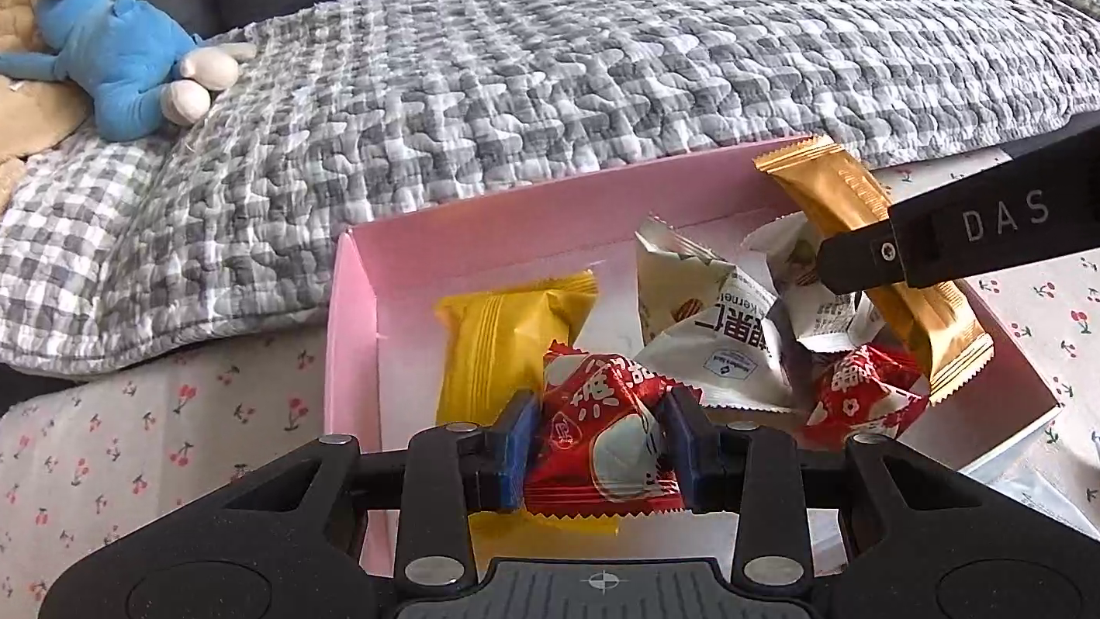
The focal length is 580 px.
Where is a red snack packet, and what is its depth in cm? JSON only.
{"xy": [598, 442], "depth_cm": 12.1}
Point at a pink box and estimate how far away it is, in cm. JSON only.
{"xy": [392, 270], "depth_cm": 27.1}
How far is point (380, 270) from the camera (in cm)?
26.9
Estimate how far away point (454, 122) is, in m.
0.310
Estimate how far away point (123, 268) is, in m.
0.275
